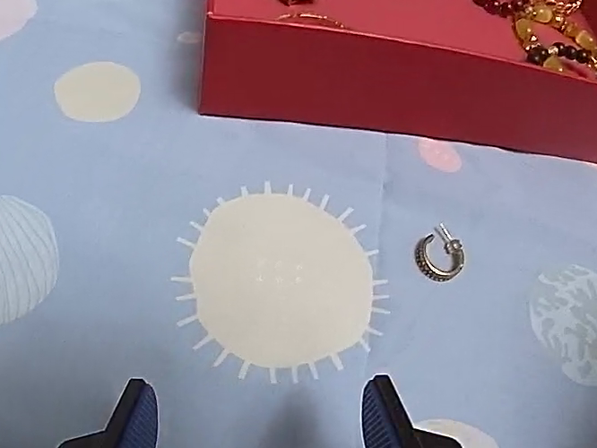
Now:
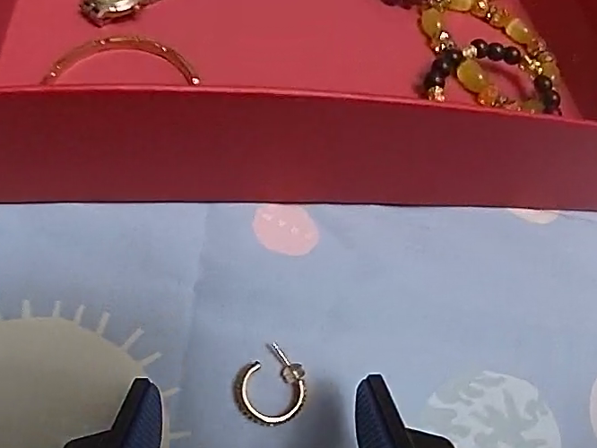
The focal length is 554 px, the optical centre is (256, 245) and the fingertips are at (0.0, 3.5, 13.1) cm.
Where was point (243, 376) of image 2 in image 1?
[422, 244]
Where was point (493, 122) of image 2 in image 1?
[575, 88]
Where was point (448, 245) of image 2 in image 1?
[543, 180]
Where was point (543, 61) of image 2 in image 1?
out of view
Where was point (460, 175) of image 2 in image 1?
[553, 128]
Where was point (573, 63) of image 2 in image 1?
out of view
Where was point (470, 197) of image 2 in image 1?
[557, 150]
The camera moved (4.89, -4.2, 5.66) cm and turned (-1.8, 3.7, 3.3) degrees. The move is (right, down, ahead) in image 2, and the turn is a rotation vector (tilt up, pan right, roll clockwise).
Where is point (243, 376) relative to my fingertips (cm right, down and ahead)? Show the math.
Same point in image 1: (422, 244)
Lens distortion: small
With the camera's turn undone = (422, 244) rotated by (1.8, -3.7, -3.3) degrees = (383, 218)
Parallax in y = 218 - 376 = -158 px
Pixels from centre = 218 - 245 = -27 px
Depth = (focal length * move down - pixels from centre * move ahead) / parallax = (554 * (-4.2) - (-27) * 5.66) / (-158) = (-2326.8 - (-152.82)) / (-158) = -2173.98 / (-158) = 13.8 cm
Right of the camera = (x - centre x) * depth / focal length = (243 - 256) * 13.8 / 554 = -0.3 cm
Down from the camera = (y - centre y) * depth / focal length = (376 - 245) * 13.8 / 554 = 3.3 cm
From the fingertips = (right, down, depth) - fingertips = (-0.3, 3.3, 13.8) - (0.0, 3.5, 13.1) = (-0.3, -0.2, 0.7) cm
Between the fingers? maybe
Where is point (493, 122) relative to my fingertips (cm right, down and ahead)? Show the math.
Same point in image 1: (575, 88)
Lens distortion: too large to triangulate
Depth by eye: about 12.9 cm
Right of the camera: about 6.0 cm
Down from the camera: about -3.1 cm
From the fingertips = (right, down, depth) - fingertips = (6.0, -3.1, 12.9) - (0.0, 3.5, 13.1) = (6.0, -6.6, -0.2) cm
Between the fingers? no
